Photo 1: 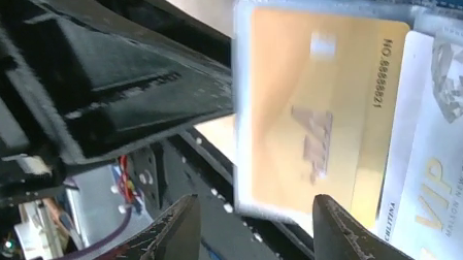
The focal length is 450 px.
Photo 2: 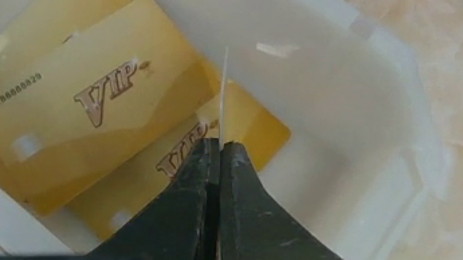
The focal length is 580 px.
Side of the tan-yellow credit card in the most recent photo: left.
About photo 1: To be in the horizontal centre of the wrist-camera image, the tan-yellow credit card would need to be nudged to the left.
